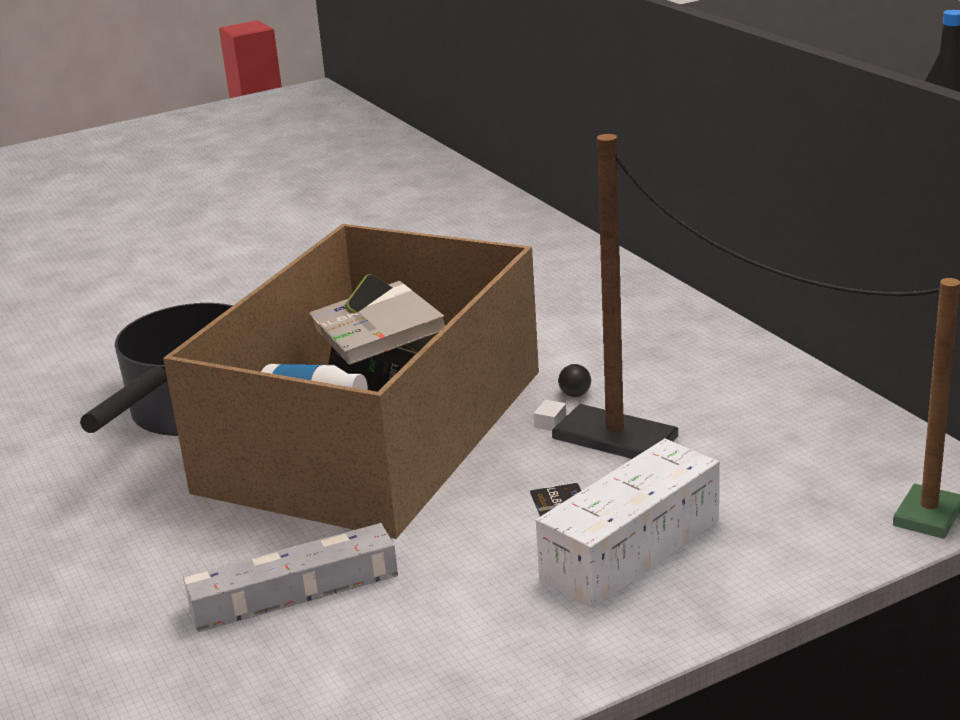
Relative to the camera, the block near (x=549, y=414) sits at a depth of 1.65 meters.
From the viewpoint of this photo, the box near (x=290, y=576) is 1.38 meters away.
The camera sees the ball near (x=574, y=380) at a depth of 1.70 meters.
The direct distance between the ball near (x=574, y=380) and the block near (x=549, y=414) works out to 0.07 meters.
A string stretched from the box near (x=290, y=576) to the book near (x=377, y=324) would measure 0.35 meters.
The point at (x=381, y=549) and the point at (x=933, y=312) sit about 0.65 meters from each other.
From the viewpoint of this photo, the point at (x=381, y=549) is 1.41 meters away.
